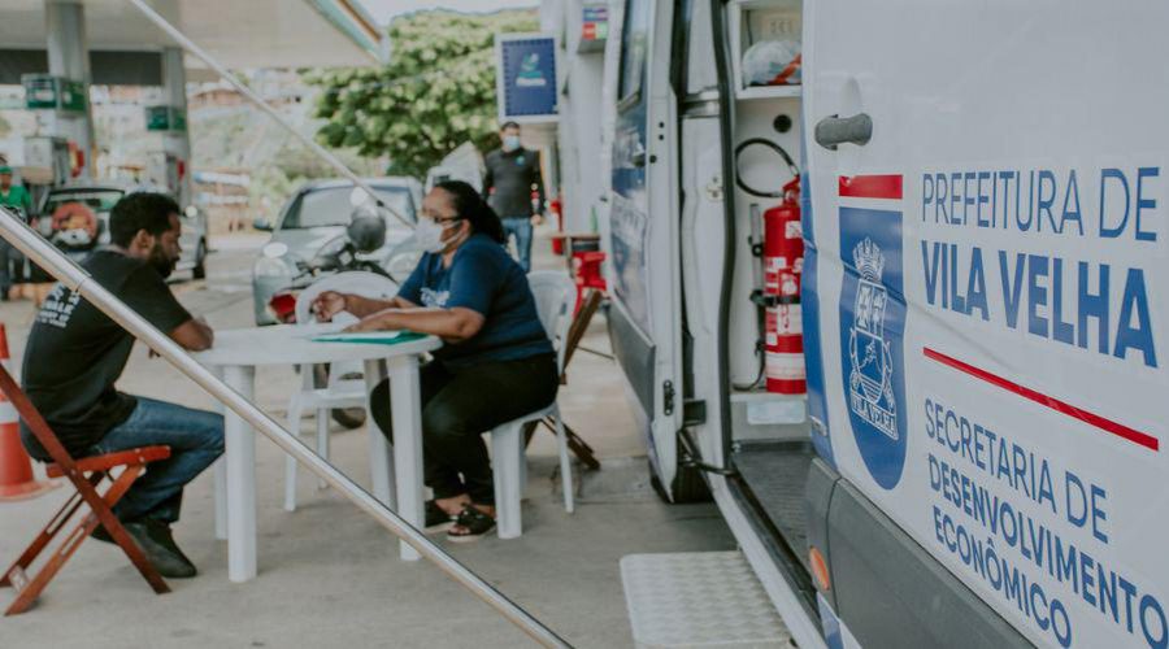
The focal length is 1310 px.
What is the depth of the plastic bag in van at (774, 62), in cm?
435.9
